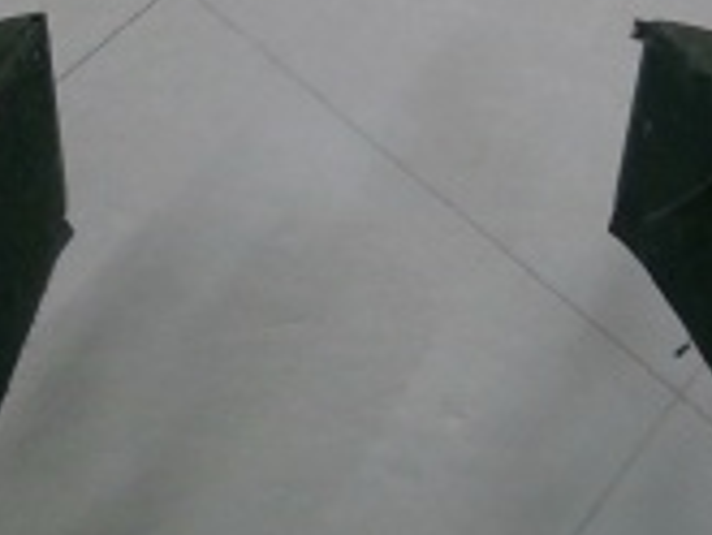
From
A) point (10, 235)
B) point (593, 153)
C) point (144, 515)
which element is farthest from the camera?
point (593, 153)

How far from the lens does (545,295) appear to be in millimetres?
130

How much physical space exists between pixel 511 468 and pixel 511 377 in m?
0.011

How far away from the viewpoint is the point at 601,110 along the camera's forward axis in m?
0.140

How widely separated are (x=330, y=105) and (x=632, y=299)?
0.050 m

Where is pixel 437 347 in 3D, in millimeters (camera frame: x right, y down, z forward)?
(11, 10, 126)

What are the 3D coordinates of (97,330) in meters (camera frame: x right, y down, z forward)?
(-0.034, 0.008, 0.122)

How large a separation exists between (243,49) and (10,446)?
0.212ft

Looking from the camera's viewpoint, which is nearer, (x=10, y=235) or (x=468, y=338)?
(x=10, y=235)

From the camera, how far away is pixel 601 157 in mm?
137

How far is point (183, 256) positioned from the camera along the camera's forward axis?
0.126 m

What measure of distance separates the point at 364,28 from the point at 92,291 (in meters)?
0.057

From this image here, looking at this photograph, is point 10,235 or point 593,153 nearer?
point 10,235

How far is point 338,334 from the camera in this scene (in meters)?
0.125

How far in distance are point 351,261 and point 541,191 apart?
0.029 meters

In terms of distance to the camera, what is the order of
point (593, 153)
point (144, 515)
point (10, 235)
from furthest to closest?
point (593, 153), point (144, 515), point (10, 235)

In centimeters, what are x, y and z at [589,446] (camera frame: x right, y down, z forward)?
(2.9, 2.2, 12.4)

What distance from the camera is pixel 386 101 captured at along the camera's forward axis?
137 mm

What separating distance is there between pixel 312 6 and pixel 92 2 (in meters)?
0.034

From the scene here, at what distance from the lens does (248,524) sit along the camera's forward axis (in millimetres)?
116

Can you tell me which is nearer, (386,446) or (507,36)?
(386,446)

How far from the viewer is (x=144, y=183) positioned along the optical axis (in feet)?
0.424

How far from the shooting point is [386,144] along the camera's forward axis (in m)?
0.135
